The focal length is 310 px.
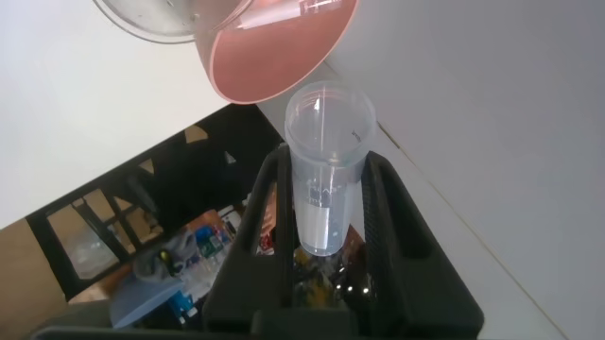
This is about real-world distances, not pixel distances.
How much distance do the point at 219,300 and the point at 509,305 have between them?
0.501 m

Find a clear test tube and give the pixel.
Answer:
(324, 161)

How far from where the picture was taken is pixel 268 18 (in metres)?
0.260

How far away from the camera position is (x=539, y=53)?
0.761ft

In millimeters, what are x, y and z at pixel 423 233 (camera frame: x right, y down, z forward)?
(35, 17, 86)

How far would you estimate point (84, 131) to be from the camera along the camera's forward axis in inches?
11.63

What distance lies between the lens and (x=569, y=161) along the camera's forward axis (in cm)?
25.8

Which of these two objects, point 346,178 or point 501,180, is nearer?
point 346,178

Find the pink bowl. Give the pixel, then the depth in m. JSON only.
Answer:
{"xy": [283, 57], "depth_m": 0.320}

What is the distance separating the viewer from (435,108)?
34.7 cm

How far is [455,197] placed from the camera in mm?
404

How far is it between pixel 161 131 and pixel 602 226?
0.456m

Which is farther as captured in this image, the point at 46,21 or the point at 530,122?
the point at 530,122

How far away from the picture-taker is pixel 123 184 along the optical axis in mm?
880

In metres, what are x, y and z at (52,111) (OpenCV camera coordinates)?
(-0.209, -0.052, 0.256)

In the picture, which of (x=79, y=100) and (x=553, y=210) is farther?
(x=553, y=210)

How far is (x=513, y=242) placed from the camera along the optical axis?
360 mm

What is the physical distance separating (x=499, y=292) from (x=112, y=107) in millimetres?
536

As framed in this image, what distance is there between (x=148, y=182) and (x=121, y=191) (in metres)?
0.076
